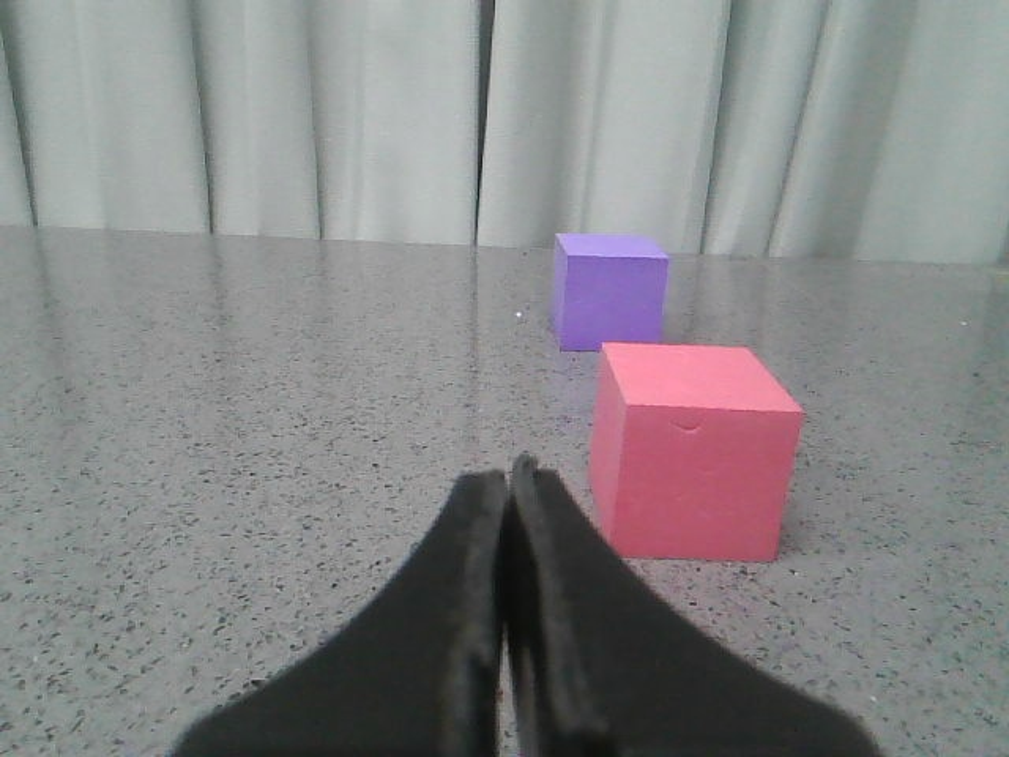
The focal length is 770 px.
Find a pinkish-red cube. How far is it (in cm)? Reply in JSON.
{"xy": [696, 429], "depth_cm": 25.9}
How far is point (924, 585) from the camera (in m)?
0.269
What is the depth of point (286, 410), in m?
0.375
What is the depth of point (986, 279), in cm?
68.8
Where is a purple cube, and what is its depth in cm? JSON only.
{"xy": [607, 275], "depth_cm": 45.5}
